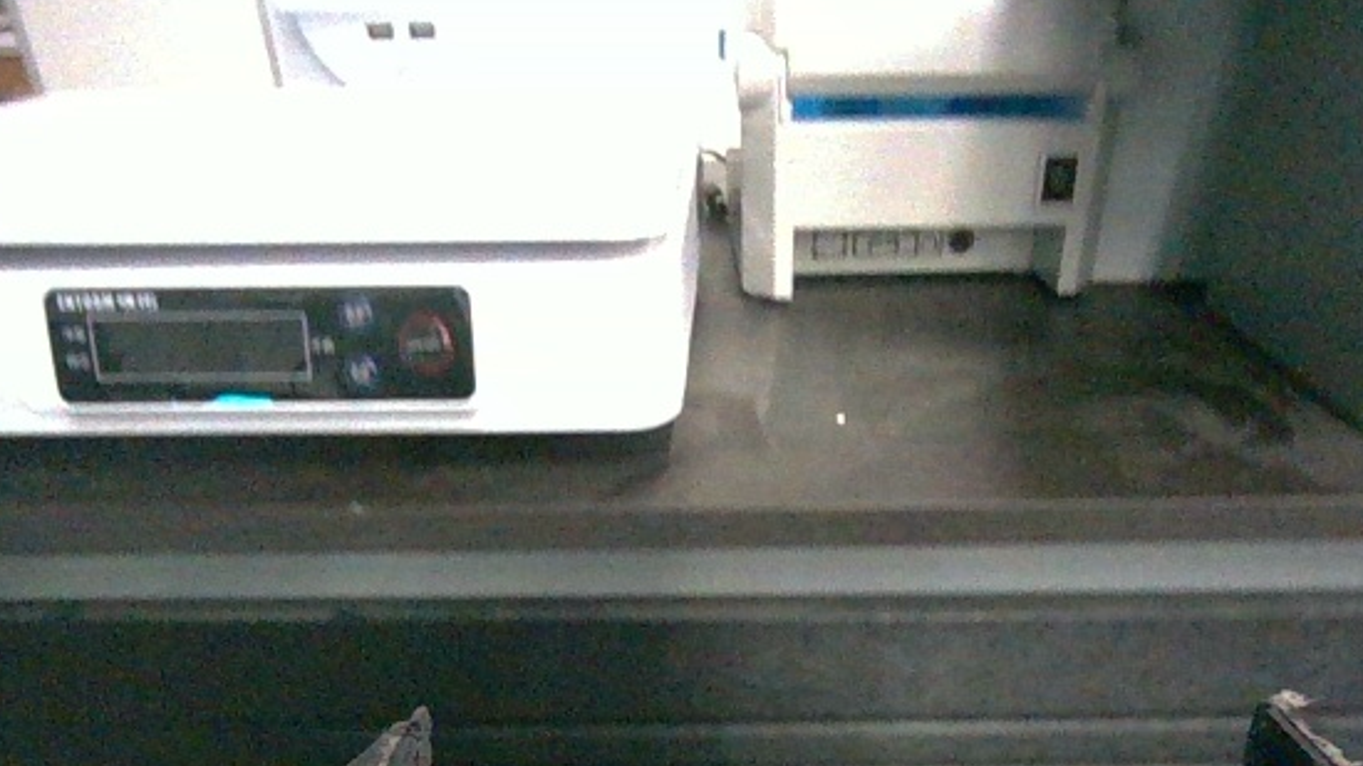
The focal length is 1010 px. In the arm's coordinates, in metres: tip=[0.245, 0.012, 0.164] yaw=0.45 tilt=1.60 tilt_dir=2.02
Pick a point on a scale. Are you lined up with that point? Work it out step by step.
Scale: pixel (298, 254)
Going straight down, the gripper lands: below the image
Gap right in the image ≈ -0.144 m
Gap up in the image ≈ 0.224 m
Image right, in the arm's axes = (cos(yaw), sin(yaw)) = (cos(0.45), sin(0.45)) = (0.900, 0.435)
Image up, in the arm's axes = (-sin(yaw), cos(yaw)) = (-0.435, 0.900)
Move = gap right × image right + gap up × image up = -0.144 × (0.900, 0.435) + 0.224 × (-0.435, 0.900) = (-0.227, 0.139) m
Goal = tip + move = (0.245, 0.012) + (-0.227, 0.139) = (0.018, 0.151) m
Length of the move = √((-0.227)² + 0.139²) = 0.266 m
Lined up (within 0.02 m)? 0.266 ≥ 0.02, so no
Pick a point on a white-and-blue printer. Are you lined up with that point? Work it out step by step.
White-and-blue printer: pixel (928, 92)
Going straight down, the gripper lands: below the image
Gap right in the image ≈ 0.072 m
Gap up in the image ≈ 0.408 m
Image right, in the arm's axes = (cos(yaw), sin(yaw)) = (cos(0.45), sin(0.45)) = (0.900, 0.435)
Image up, in the arm's axes = (-sin(yaw), cos(yaw)) = (-0.435, 0.900)
Move = gap right × image right + gap up × image up = 0.072 × (0.900, 0.435) + 0.408 × (-0.435, 0.900) = (-0.113, 0.399) m
Goal = tip + move = (0.245, 0.012) + (-0.113, 0.399) = (0.132, 0.411) m
Length of the move = √((-0.113)² + 0.399²) = 0.415 m
Lined up (within 0.02 m)? 0.415 ≥ 0.02, so no
